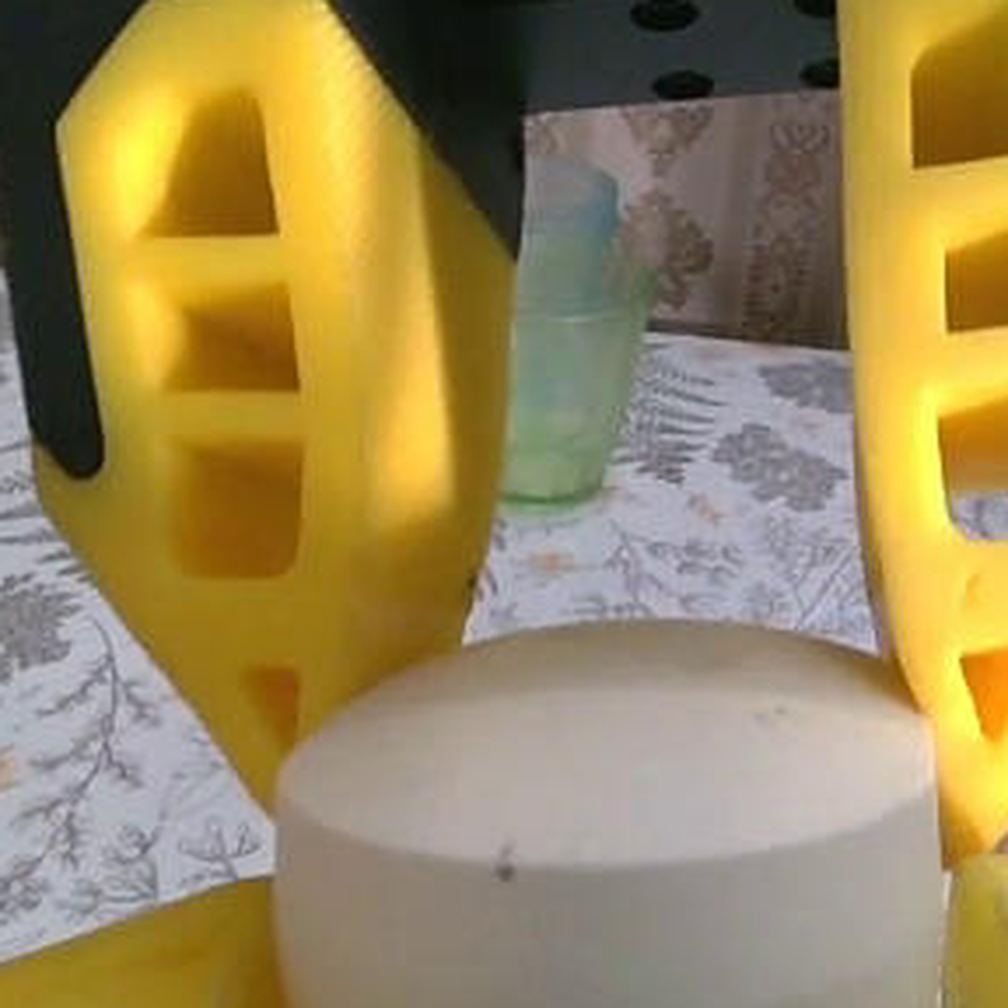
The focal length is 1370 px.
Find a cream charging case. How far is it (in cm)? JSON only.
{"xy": [603, 995], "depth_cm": 6.8}
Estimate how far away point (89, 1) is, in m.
0.092
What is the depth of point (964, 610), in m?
0.088
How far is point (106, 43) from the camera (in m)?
0.092
